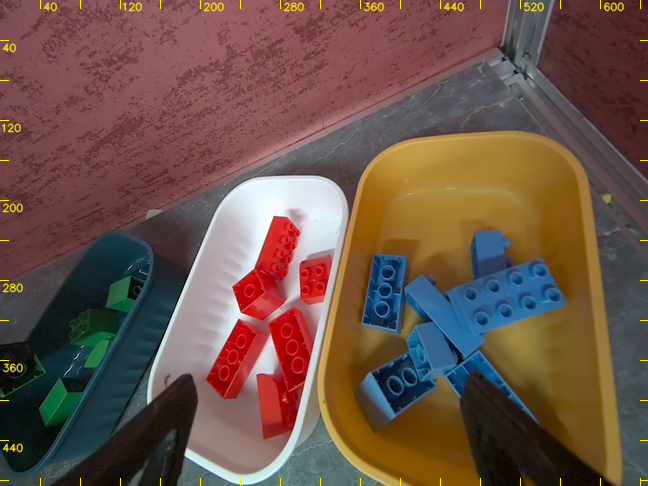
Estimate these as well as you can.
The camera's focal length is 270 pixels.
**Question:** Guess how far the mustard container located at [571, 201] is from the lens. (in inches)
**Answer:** around 7.5in

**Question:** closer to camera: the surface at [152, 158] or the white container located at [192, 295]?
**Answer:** the white container located at [192, 295]

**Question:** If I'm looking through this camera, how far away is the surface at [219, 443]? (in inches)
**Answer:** around 9.3in

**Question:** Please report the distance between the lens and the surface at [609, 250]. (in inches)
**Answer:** around 8.6in

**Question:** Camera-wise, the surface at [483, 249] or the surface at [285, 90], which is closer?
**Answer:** the surface at [483, 249]

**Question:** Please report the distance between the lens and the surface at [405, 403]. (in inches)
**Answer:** around 8.2in

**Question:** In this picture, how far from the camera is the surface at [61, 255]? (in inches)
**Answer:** around 22.3in

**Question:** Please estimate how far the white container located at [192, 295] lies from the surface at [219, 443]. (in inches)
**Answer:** around 5.2in

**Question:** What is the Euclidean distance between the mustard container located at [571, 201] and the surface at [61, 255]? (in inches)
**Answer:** around 31.9in

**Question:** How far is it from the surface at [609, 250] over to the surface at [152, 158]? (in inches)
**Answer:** around 21.4in

